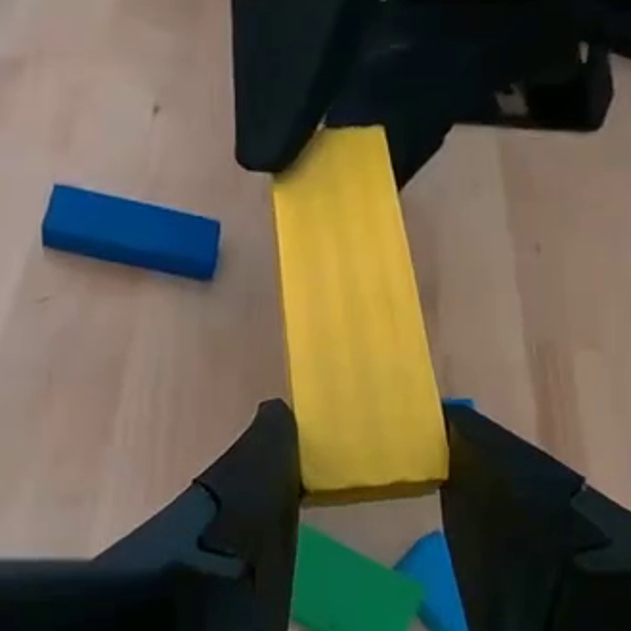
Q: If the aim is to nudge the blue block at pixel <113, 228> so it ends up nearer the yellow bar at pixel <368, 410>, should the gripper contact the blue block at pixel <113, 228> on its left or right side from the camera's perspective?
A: Left
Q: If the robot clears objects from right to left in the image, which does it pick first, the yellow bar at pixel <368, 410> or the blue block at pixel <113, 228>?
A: The yellow bar
